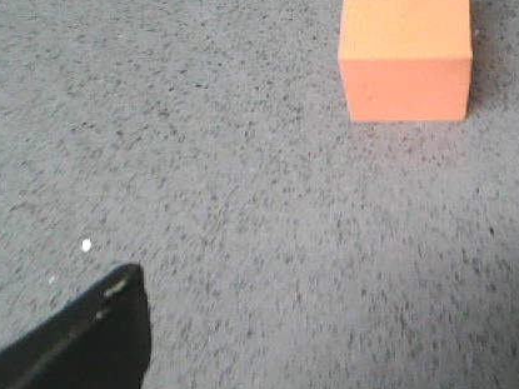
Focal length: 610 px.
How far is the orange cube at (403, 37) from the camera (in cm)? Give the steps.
True size: about 5.8 cm
Opposite edges: (340, 38), (470, 36)
Size in the image = sqrt((470 - 340)^2 + (38 - 36)^2) = 130 px
Depth = focal length * true size / size in the image = 610 * 5.8 / 130 = 27.2 cm
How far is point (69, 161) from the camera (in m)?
0.34
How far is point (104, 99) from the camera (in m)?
0.35
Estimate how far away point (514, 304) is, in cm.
27.9
